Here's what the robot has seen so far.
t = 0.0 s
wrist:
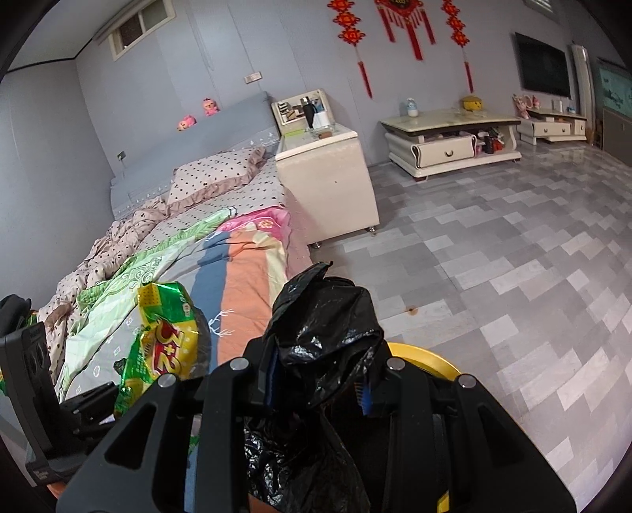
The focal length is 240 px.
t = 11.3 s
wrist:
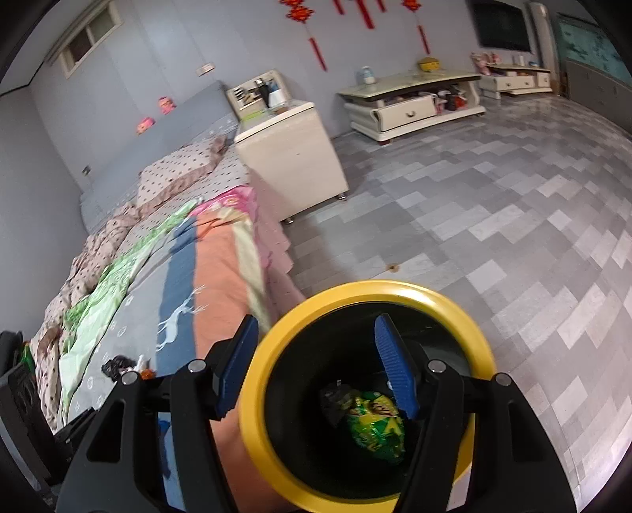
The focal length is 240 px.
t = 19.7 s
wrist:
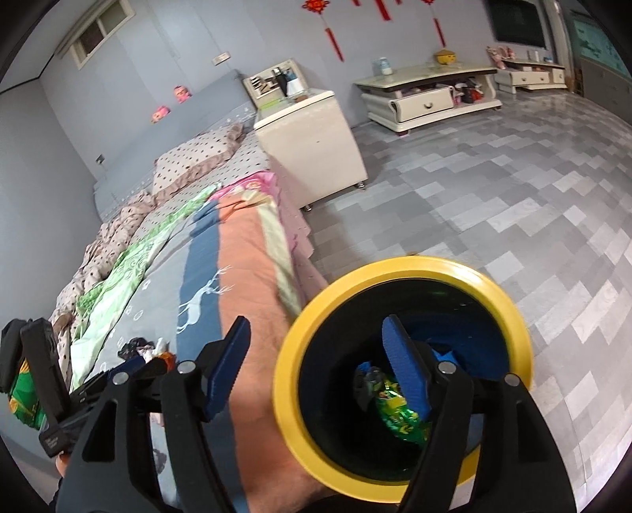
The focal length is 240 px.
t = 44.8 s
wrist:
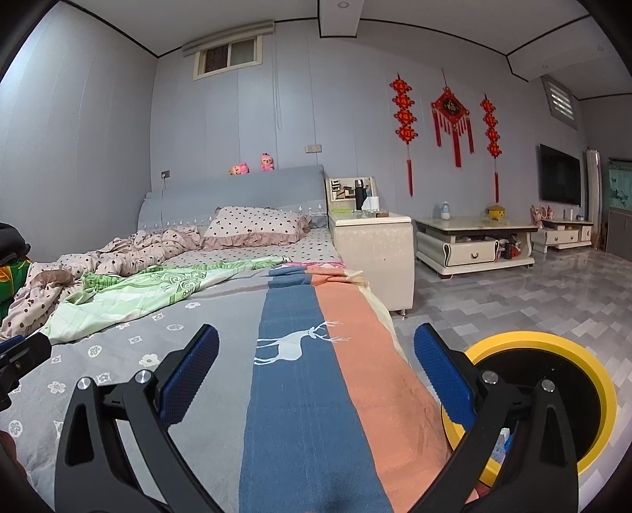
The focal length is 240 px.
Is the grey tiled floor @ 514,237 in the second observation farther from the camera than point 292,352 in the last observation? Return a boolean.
true
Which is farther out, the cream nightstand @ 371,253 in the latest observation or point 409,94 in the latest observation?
point 409,94 in the latest observation
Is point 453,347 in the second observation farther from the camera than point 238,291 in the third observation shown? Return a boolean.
false
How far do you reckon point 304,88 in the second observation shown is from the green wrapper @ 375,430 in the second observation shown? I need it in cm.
246.6
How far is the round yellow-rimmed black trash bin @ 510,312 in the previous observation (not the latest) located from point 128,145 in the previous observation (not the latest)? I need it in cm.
295.1
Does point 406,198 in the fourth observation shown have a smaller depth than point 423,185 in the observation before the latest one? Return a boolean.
false
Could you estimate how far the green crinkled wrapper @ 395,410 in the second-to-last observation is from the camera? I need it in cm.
32.2
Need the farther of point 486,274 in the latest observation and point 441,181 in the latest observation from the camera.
point 441,181 in the latest observation
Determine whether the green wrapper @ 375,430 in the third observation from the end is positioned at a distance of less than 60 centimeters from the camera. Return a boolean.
true
